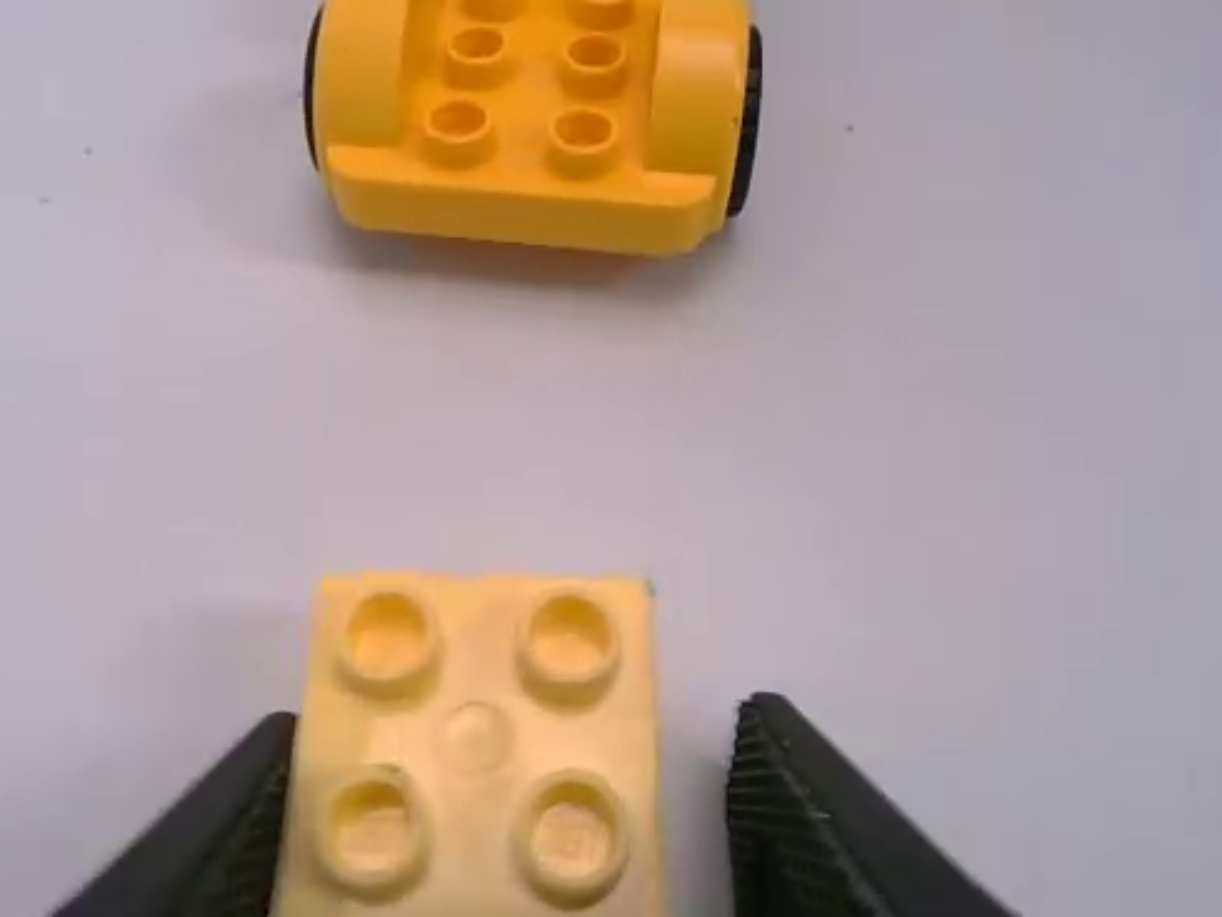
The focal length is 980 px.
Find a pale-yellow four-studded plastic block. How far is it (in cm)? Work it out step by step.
Position in the image: (476, 873)
Edge pixels: (291, 784), (660, 784)
Apparent size = 660 − 291 = 369 px
True size ≈ 3.2 cm
Distance = focal length × true size ÷ apparent size = 980 × 3.2 ÷ 369 = 8.5 cm
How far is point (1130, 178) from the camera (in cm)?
15.3
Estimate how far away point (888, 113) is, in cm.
16.2
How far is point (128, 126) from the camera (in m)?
0.163
